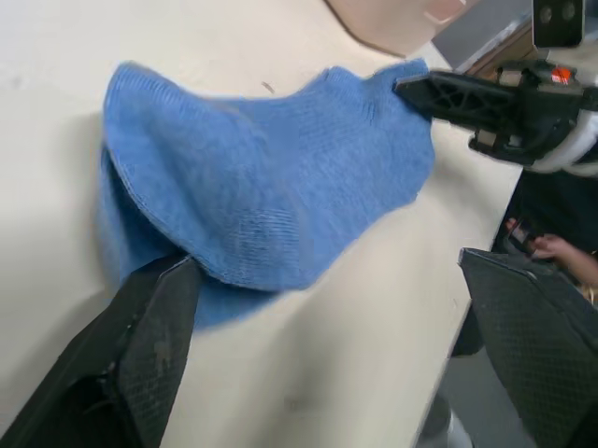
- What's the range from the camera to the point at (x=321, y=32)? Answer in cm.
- 29.7 cm.
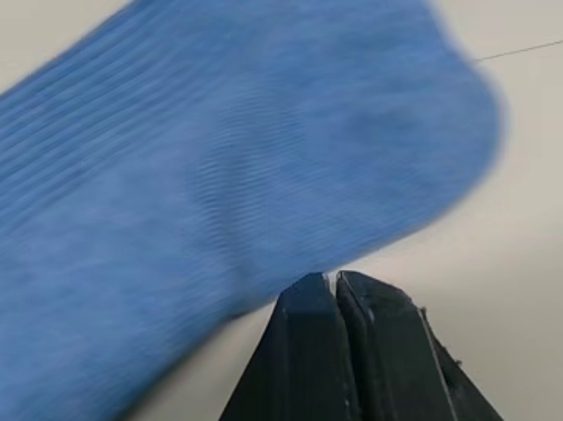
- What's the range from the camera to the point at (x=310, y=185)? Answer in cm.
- 11.5 cm.
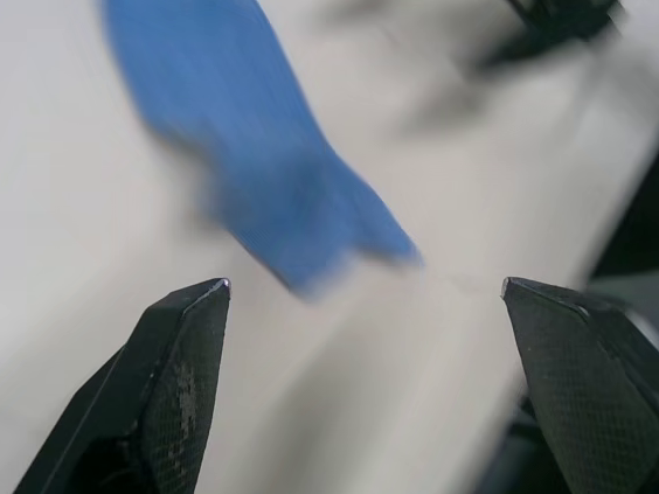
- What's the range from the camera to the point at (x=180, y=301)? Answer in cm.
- 8.1 cm.
